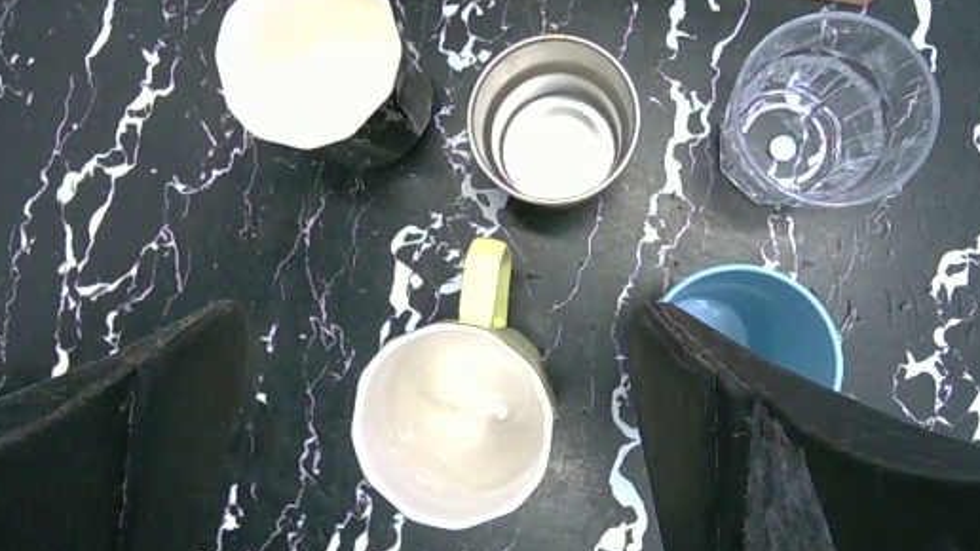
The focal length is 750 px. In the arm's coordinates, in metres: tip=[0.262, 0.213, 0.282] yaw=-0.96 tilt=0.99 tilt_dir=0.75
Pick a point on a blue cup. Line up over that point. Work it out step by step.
Blue cup: at (753, 304)
Where the gripper would land: (542, 306)
Error right in the picture ~ 0.104 m
Error up in the picture ~ 0.002 m
Picture right, in the arm's axes = (cos(yaw), sin(yaw)) = (cos(-0.96), sin(-0.96)) = (0.574, -0.819)
Picture up, in the arm's axes = (-sin(yaw), cos(yaw)) = (0.819, 0.574)
Move = error right * picture right + error up * picture up = 0.104 * (0.574, -0.819) + 0.002 * (0.819, 0.574) = (0.061, -0.084) m
Target = tip + move = (0.262, 0.213) + (0.061, -0.084) = (0.323, 0.129) m
Distance to move = sqrt(0.061**2 + (-0.084)**2) = 0.104 m
Lined up before moving (within 0.02 m)? 0.104 >= 0.02, so no
